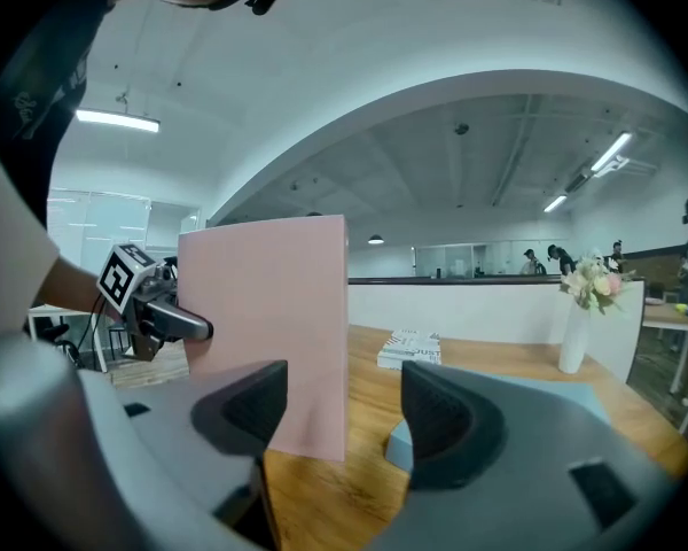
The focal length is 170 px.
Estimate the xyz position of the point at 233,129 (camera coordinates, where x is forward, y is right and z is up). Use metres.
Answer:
(2.074, -1.859, 2.457)

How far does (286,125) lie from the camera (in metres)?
1.364

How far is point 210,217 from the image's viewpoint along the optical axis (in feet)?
8.421

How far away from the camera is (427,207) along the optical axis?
17.684ft

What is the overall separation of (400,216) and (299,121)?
531.0cm

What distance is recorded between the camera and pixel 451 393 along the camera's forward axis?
0.166 ft

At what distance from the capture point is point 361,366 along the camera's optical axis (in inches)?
17.82

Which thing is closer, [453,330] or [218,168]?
[453,330]

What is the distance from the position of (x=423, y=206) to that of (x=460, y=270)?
2516 mm

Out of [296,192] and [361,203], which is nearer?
[296,192]

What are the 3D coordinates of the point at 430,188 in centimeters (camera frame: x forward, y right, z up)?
(424.1, 242.4, 242.7)

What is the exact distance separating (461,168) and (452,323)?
441.3 centimetres

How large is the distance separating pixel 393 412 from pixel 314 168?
4269 millimetres

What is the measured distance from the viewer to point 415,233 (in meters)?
5.729

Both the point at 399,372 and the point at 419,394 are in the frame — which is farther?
the point at 399,372

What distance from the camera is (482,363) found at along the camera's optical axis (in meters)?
0.391

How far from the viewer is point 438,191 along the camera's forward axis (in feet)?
14.046
